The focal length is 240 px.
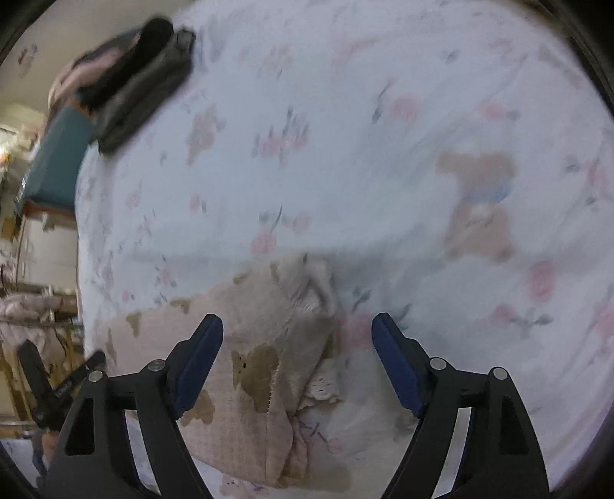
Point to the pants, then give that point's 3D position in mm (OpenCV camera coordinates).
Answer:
(253, 318), at (-29, 41, 148)

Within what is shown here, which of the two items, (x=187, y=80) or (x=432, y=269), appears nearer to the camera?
(x=432, y=269)

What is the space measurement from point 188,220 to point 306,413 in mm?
205

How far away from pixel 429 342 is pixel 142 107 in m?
0.531

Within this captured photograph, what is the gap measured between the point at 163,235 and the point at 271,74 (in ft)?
0.718

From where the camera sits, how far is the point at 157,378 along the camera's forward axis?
66 millimetres

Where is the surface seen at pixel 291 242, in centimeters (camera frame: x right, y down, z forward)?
(-0.4, -1.0, 17.0)

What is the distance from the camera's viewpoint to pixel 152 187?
0.883ft

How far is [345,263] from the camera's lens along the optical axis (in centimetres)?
14.9

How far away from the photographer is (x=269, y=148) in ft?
0.627

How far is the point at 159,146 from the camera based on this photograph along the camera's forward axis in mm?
281

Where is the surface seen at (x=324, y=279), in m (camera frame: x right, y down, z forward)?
(0.017, 0.015, 0.146)

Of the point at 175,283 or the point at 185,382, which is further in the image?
the point at 175,283

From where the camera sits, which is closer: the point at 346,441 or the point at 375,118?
the point at 346,441

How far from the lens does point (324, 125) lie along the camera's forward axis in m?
0.170

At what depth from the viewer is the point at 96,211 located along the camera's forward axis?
14.95 inches

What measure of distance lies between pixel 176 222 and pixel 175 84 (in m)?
0.289

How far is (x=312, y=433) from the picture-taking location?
0.137m

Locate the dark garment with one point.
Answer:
[134, 84]
